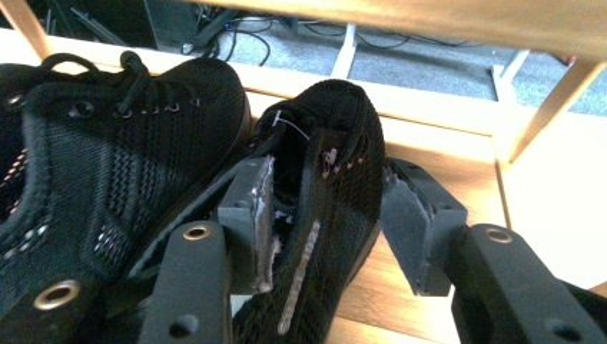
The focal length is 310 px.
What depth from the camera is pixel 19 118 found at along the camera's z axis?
0.14 meters

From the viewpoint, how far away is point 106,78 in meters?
0.16

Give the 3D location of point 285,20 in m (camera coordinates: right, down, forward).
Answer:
(-0.084, -0.733, 1.508)

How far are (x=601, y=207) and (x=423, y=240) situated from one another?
25.5 centimetres

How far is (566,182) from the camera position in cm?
24.9

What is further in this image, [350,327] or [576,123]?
[576,123]

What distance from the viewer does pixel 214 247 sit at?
0.06 metres

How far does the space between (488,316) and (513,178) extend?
233 mm

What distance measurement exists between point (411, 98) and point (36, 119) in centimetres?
28.9

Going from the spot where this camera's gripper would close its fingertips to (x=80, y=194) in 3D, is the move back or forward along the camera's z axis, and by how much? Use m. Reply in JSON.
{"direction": "forward", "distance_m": 0.018}

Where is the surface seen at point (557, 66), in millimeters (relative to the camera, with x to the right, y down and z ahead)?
(1332, -549, 1615)

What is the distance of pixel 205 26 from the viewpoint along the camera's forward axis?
1.56 meters

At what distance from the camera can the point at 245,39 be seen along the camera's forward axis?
1.67 metres

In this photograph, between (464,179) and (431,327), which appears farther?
(464,179)

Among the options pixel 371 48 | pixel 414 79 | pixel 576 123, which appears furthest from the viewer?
pixel 371 48

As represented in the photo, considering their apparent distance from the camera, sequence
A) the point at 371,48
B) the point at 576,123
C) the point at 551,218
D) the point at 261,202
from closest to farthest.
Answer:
the point at 261,202
the point at 551,218
the point at 576,123
the point at 371,48

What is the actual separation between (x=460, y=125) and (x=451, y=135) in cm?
1.7

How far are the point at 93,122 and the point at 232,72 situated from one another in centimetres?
13.9

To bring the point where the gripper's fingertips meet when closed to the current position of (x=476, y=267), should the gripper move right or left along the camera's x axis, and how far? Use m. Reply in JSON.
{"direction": "right", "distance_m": 0.026}

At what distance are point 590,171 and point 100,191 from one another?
35.2cm

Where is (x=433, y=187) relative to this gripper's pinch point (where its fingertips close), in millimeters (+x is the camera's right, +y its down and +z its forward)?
(27, -2, -28)

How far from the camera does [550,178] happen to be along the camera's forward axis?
0.25 m

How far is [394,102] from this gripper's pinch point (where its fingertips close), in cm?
22.1

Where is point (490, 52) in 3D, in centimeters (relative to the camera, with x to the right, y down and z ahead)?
(101.0, -64.3, 166.6)

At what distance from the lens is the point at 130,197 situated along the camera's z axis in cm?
14.9

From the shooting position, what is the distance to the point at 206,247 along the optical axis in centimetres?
6.4

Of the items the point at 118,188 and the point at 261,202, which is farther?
the point at 118,188
